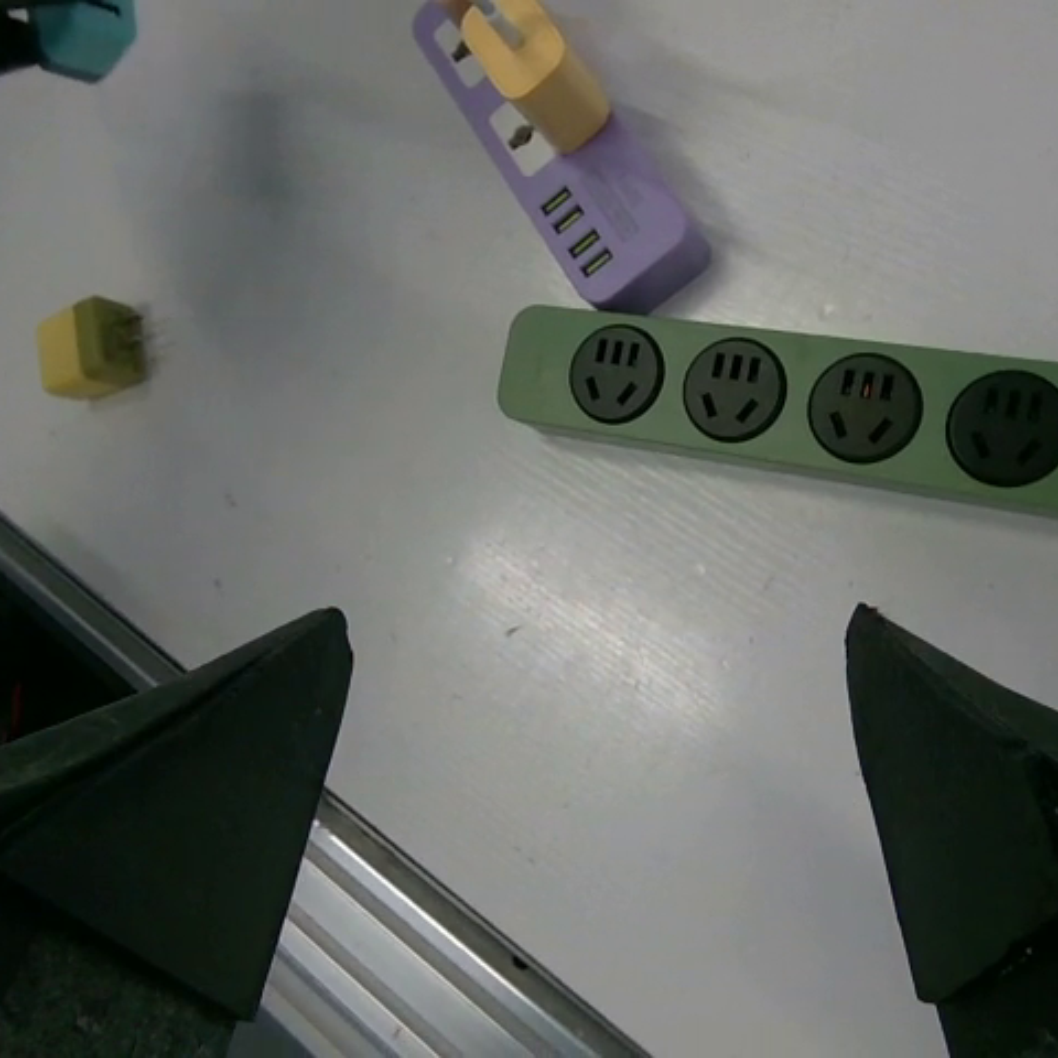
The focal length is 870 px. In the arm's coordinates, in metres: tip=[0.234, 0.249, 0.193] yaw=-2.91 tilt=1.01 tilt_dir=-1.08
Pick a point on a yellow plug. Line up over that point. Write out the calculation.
Yellow plug: pixel (541, 76)
Spot straight below the gripper: (799, 612)
Error right in the image: about -0.068 m
Error up in the image: about 0.178 m
Image right, in the arm's axes = (cos(yaw), sin(yaw)) = (cos(-2.91), sin(-2.91)) = (-0.973, -0.230)
Image up, in the arm's axes = (-sin(yaw), cos(yaw)) = (0.230, -0.973)
Move = error right * image right + error up * image up = -0.068 * (-0.973, -0.230) + 0.178 * (0.230, -0.973) = (0.107, -0.158) m
New position = tip + move = (0.234, 0.249) + (0.107, -0.158) = (0.341, 0.091) m
Length of the move = sqrt(0.107^2 + (-0.158)^2) = 0.191 m
Lined up before moving (within 0.02 m)? 0.191 >= 0.02, so no
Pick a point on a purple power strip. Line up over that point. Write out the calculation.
Purple power strip: pixel (602, 188)
Spot straight below the gripper: (799, 612)
Error right in the image: about -0.064 m
Error up in the image: about 0.157 m
Image right, in the arm's axes = (cos(yaw), sin(yaw)) = (cos(-2.91), sin(-2.91)) = (-0.973, -0.230)
Image up, in the arm's axes = (-sin(yaw), cos(yaw)) = (0.230, -0.973)
Move = error right * image right + error up * image up = -0.064 * (-0.973, -0.230) + 0.157 * (0.230, -0.973) = (0.098, -0.138) m
New position = tip + move = (0.234, 0.249) + (0.098, -0.138) = (0.332, 0.111) m
Length of the move = sqrt(0.098^2 + (-0.138)^2) = 0.169 m
Lined up before moving (within 0.02 m)? 0.169 >= 0.02, so no
